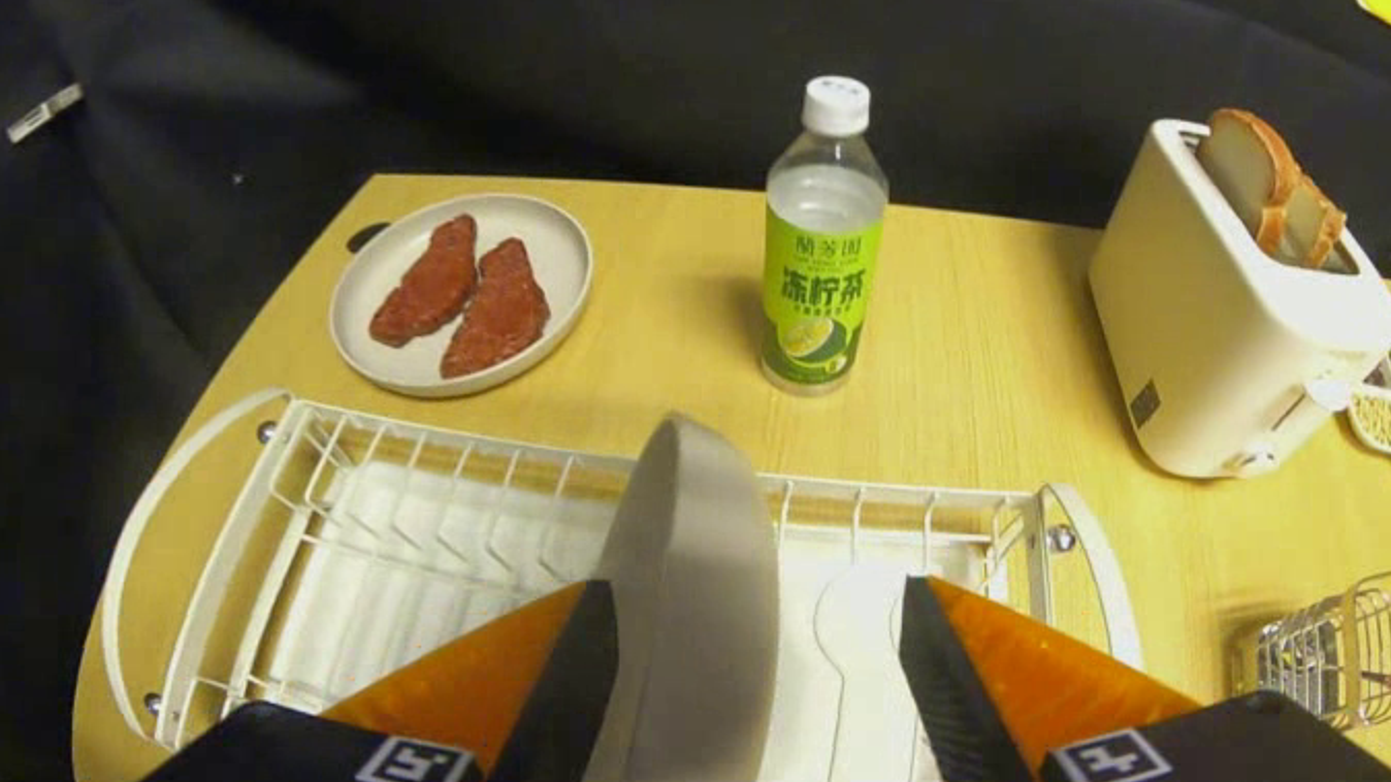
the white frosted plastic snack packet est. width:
can't see any white frosted plastic snack packet
white toaster position in the image:
(1216, 322)
the wooden table located at (999, 353) distance to camera:
0.429 m
pixel of the green-labelled bottle:
(824, 250)
